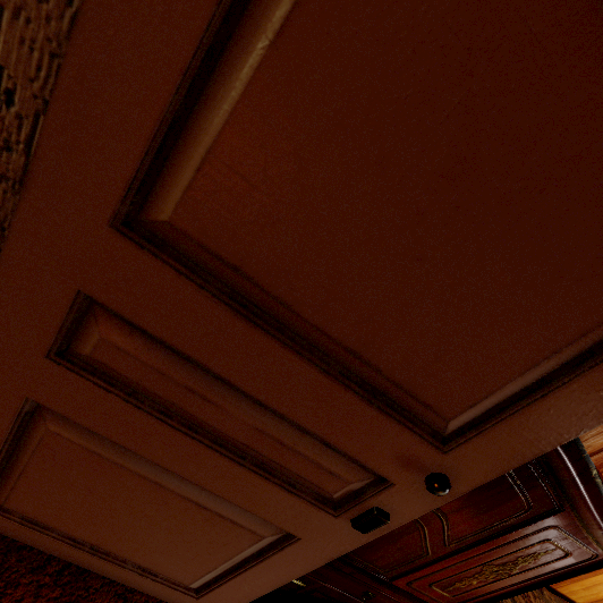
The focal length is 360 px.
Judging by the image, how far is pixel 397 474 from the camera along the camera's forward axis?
2.82ft

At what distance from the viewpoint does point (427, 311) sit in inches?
25.5

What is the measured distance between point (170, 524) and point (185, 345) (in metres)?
0.68

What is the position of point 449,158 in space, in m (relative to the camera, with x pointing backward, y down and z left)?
(-0.53, -0.20, -0.20)

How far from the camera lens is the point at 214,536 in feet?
3.43

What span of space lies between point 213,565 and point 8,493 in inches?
26.4

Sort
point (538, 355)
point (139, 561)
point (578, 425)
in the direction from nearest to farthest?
point (538, 355), point (578, 425), point (139, 561)

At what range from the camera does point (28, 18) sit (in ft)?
1.63

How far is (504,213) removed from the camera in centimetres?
56

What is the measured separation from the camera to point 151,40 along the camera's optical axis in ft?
1.57

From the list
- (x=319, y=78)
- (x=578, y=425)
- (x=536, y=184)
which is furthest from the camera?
(x=578, y=425)

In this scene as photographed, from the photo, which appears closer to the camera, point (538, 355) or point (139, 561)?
point (538, 355)

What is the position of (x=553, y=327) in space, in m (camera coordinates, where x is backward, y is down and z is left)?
(-0.65, 0.05, -0.43)

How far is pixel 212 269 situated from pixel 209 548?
950 mm

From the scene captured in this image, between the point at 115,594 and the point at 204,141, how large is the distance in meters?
1.58

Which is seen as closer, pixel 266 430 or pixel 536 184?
pixel 536 184

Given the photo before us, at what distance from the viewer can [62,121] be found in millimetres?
525

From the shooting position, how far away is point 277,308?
67cm

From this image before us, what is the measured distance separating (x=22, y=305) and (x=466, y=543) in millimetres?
1529

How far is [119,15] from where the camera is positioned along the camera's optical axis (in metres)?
0.47

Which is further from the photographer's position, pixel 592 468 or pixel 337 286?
pixel 592 468

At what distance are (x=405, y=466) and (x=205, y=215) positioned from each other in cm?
71

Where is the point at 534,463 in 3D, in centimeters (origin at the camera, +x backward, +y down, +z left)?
(-104, 46, -66)
